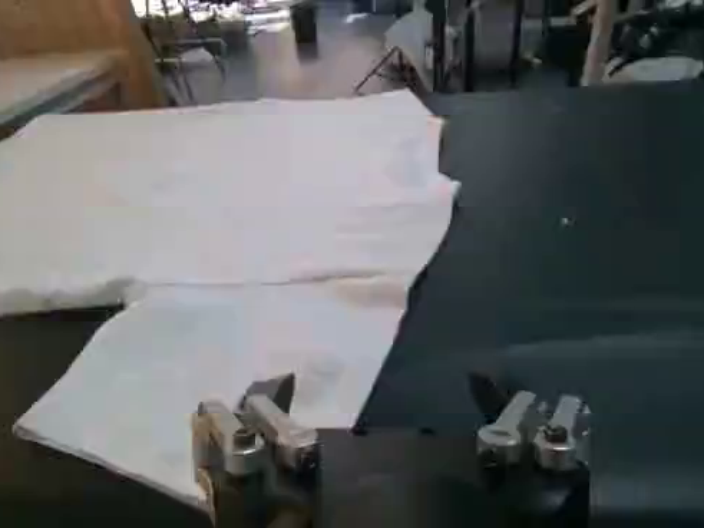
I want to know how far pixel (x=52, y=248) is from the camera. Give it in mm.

400 millimeters.

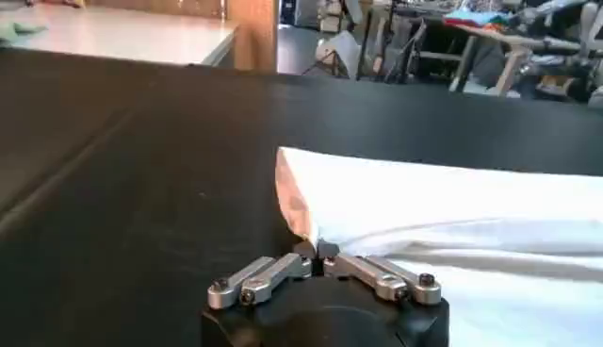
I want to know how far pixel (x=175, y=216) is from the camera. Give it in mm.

249 millimeters.

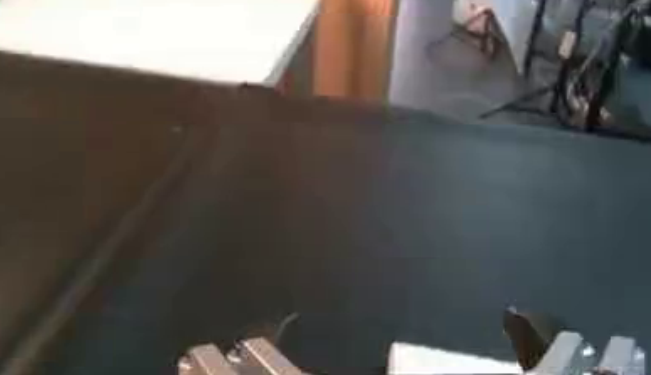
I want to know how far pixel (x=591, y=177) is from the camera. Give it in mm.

472 millimeters.

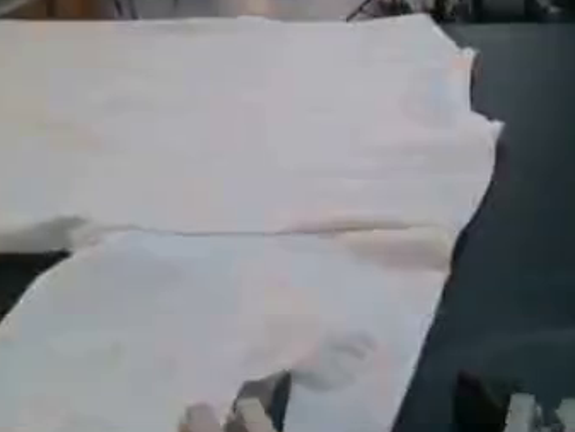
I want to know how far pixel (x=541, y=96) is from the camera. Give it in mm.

433 millimeters.

